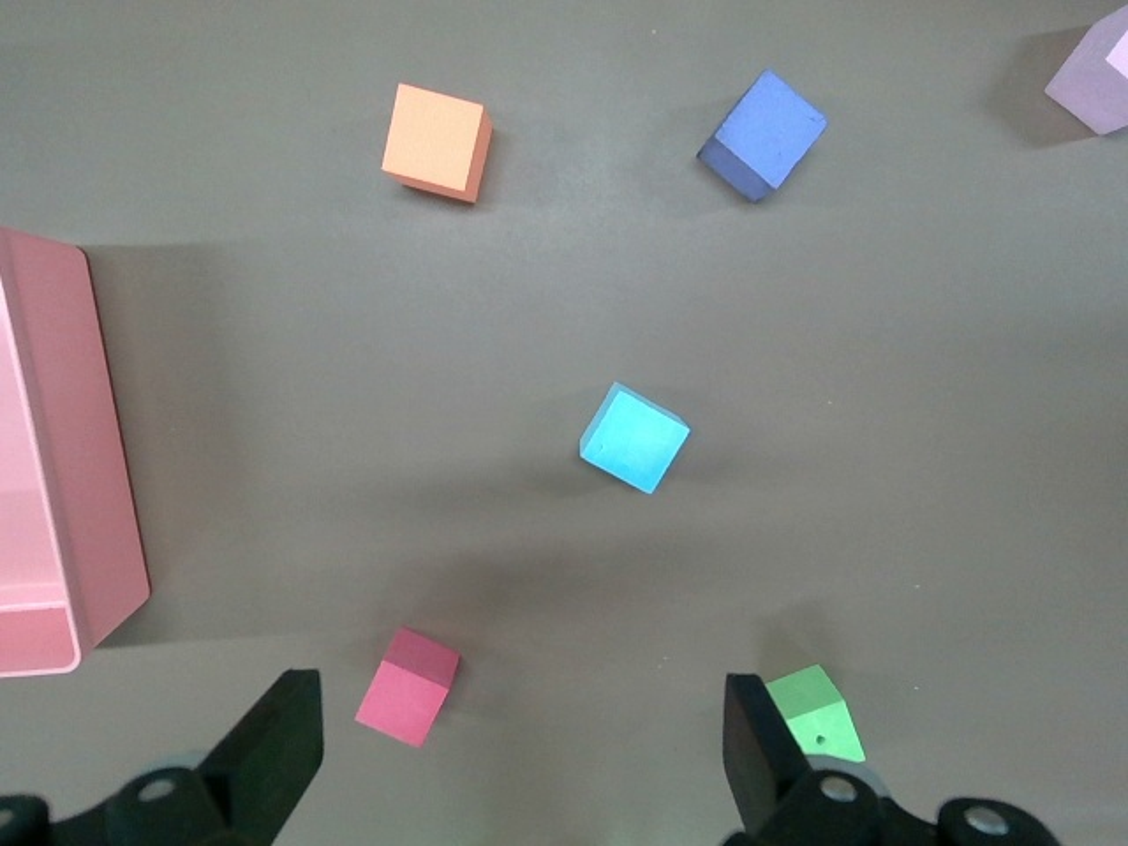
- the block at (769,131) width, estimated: 7.6 centimeters
